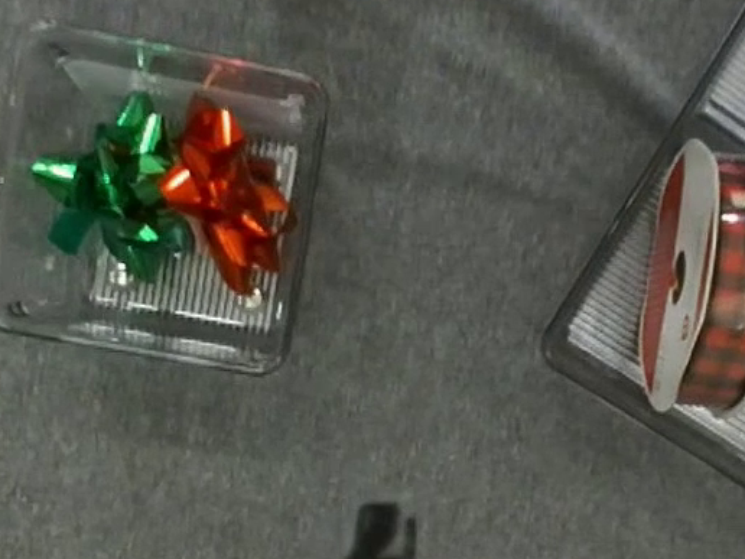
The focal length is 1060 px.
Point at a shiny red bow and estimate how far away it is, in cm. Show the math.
Position in the image: (217, 188)
Opposite edges: (182, 131), (278, 265)
Span in the image = √((278 - 182)² + (265 - 131)²) = 165 px
True span ≈ 5.8 cm
Depth = focal length × true span / span in the image = 1060 × 5.8 / 165 = 37.3 cm
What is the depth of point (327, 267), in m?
0.429
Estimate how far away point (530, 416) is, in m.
0.442
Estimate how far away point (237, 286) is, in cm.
39.5
